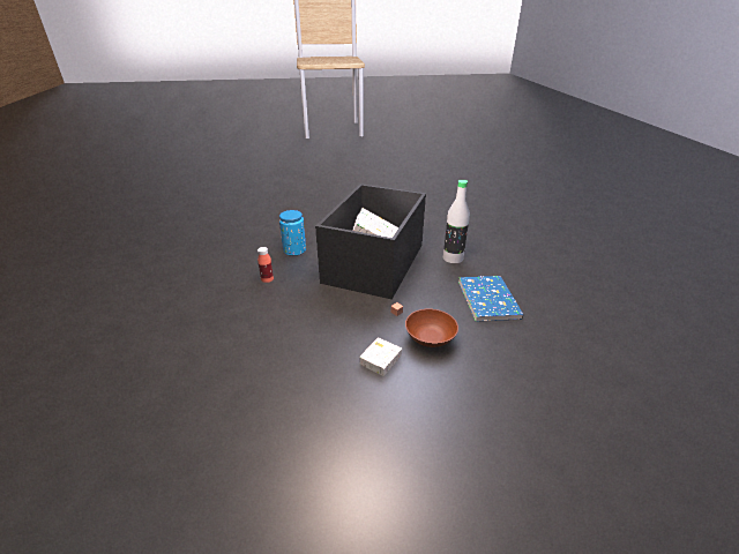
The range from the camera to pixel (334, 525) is 78 cm.
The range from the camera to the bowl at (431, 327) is 124 cm.
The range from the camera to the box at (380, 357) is 111 cm.
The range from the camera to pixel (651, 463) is 89 cm.
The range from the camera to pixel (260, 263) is 141 cm.
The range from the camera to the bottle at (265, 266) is 141 cm.
